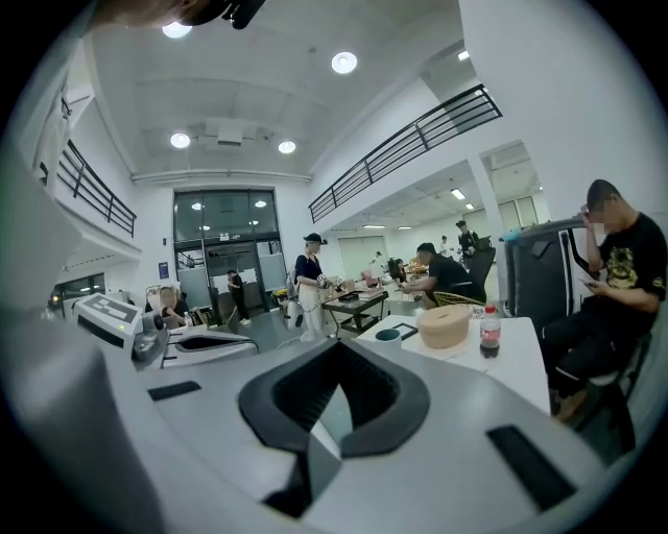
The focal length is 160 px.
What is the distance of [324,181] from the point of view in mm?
5237

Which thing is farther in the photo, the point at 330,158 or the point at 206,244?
the point at 330,158

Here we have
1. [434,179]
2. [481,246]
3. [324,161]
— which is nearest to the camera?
[481,246]

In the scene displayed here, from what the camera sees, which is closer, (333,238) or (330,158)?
(330,158)

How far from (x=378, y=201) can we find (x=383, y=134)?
68.44 inches

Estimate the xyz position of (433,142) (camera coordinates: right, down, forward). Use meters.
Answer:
(1.793, -2.304, 2.268)

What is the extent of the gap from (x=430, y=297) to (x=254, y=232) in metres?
5.481

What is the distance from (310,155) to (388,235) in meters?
4.918

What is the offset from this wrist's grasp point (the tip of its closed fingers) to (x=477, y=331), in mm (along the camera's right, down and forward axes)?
(535, 203, 352)

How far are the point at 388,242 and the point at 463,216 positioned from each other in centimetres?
355.6

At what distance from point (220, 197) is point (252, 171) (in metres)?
1.412

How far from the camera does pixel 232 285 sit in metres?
3.970

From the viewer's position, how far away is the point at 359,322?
1610mm

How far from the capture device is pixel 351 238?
697.2cm

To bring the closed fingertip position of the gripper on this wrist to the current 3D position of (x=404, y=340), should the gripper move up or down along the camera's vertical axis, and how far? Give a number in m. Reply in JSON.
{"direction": "down", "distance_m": 0.261}

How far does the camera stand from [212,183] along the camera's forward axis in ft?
13.211

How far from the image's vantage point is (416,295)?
11.125ft

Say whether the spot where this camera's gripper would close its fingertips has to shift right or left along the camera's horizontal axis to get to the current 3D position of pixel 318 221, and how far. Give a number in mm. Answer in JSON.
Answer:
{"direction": "left", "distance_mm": 720}

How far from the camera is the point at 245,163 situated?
4.355 metres

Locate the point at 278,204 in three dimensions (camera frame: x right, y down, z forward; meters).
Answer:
(-2.215, -2.171, 5.372)

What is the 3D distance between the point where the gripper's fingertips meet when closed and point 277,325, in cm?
409.7

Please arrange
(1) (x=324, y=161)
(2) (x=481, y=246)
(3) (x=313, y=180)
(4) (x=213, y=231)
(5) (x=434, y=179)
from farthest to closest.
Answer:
(3) (x=313, y=180), (1) (x=324, y=161), (4) (x=213, y=231), (5) (x=434, y=179), (2) (x=481, y=246)

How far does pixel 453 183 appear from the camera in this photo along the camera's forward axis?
3.009 meters

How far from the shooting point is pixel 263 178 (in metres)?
5.057

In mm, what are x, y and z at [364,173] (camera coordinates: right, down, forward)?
(680, -2362, 3758)

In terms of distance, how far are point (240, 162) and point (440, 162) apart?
5.718 meters
